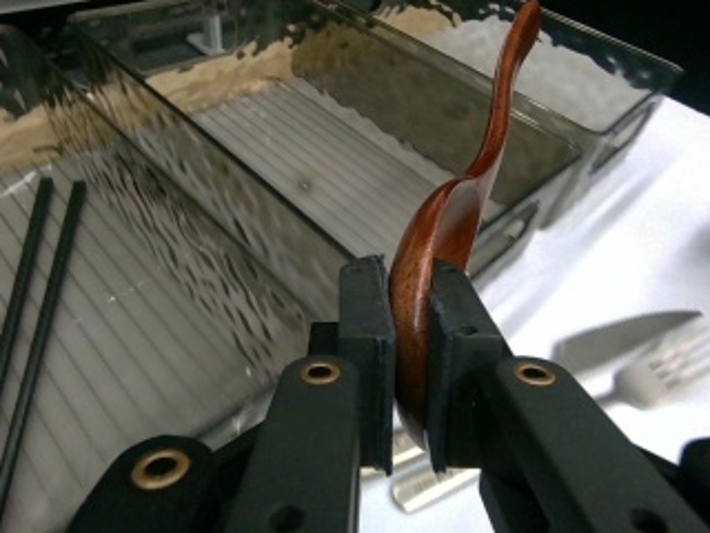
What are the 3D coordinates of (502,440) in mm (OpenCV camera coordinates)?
(21, 25, 70)

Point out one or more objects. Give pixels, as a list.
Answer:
- wooden spoon (455, 200)

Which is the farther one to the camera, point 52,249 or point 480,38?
point 480,38

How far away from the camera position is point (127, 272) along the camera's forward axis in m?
0.250

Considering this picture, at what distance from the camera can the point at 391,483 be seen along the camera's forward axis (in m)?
0.201

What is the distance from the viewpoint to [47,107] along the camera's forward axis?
0.919 ft

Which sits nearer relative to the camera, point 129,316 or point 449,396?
point 449,396

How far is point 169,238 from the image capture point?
0.747 ft

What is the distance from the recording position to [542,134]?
263mm

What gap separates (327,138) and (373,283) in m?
0.275

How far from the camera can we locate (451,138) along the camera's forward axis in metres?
0.312

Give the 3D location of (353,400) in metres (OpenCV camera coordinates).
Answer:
(0.000, 0.018, 0.066)

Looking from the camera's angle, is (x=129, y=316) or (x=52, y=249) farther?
(x=52, y=249)

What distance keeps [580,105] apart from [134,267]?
36.9 centimetres

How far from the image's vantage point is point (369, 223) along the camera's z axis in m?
0.302

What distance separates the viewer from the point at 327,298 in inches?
8.13

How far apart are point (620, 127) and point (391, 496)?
0.247m

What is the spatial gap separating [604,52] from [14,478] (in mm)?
454
